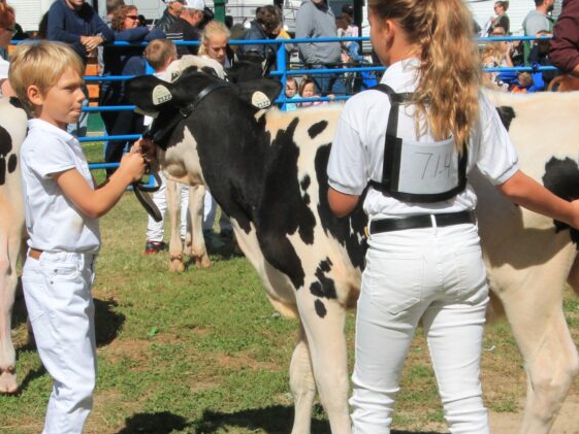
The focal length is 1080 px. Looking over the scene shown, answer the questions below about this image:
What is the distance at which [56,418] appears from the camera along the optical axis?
444 cm

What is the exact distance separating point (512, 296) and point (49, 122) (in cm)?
202

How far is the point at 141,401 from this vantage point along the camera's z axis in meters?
6.04

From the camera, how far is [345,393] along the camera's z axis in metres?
4.30

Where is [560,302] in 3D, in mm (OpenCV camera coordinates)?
(1072, 338, 4252)

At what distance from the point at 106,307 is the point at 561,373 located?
179 inches

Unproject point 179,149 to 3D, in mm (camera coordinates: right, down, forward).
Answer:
(-504, -306, 4925)

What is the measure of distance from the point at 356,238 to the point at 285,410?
1.83 meters

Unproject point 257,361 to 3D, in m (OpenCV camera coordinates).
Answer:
(-0.20, 0.89, 6.66)

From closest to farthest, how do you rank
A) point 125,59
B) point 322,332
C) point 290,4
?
point 322,332, point 125,59, point 290,4

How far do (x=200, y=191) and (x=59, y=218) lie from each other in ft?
15.6

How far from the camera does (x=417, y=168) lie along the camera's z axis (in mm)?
3478

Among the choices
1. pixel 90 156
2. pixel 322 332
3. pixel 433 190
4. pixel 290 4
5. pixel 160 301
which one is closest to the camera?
pixel 433 190

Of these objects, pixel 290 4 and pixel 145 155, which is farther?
pixel 290 4

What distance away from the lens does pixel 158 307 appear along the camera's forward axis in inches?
316

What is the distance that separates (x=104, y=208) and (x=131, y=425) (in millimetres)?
1701

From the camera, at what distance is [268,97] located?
4.86 meters

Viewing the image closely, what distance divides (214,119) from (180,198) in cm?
486

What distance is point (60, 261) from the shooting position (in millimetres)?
4416

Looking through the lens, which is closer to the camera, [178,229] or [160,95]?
[160,95]

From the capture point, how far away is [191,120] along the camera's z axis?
4.87 metres

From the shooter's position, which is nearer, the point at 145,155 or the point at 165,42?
the point at 145,155

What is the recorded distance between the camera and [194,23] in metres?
12.9
